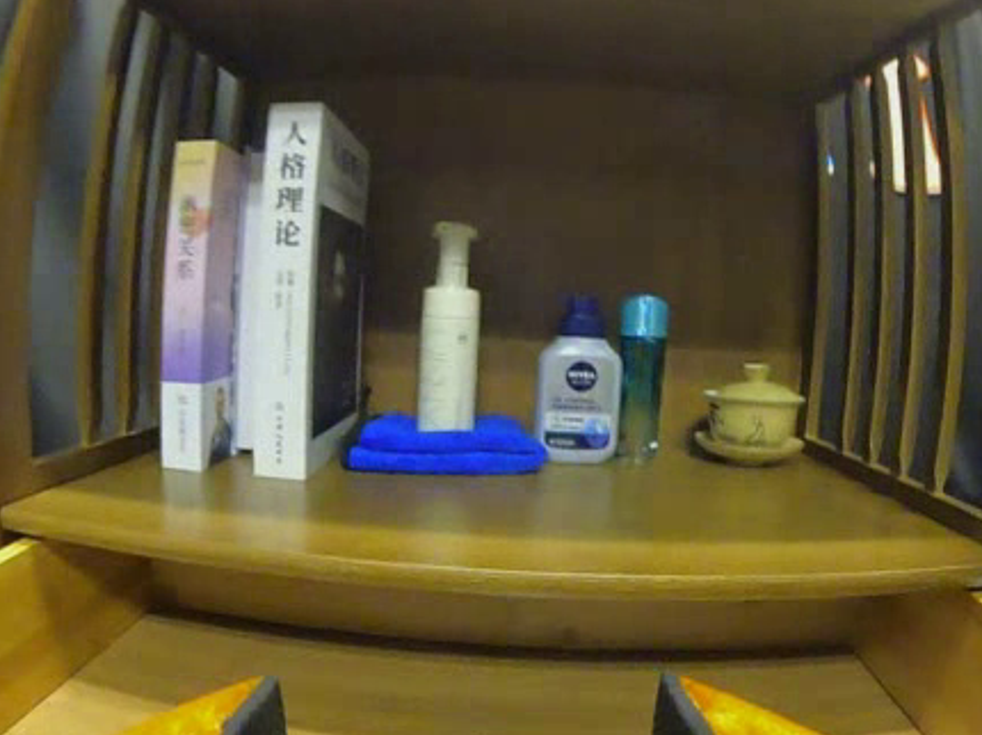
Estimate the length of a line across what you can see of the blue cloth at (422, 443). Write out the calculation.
True size ≈ 12.5 cm
Edges: (355, 442), (540, 446)
Size in the image = sqrt((540 - 355)^2 + (446 - 442)^2) = 185 px
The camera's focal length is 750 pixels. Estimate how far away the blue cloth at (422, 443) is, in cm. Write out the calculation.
Depth = focal length * true size / size in the image = 750 * 12.5 / 185 = 50.7 cm
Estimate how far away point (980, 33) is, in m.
1.122
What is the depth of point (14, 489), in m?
0.338
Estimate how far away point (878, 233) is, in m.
0.496
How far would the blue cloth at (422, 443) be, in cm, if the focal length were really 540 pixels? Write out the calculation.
Depth = focal length * true size / size in the image = 540 * 12.5 / 185 = 36.5 cm
